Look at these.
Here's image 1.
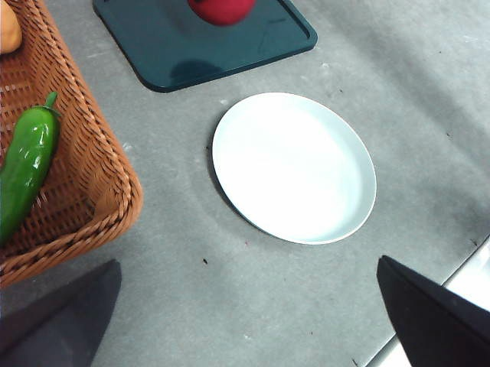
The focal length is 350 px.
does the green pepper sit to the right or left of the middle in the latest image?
left
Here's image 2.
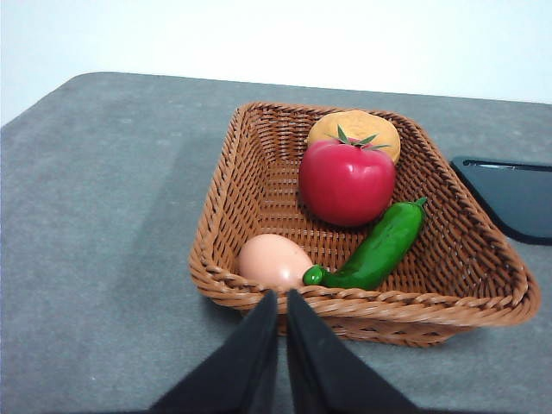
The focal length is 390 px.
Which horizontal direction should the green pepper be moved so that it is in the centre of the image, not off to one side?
left
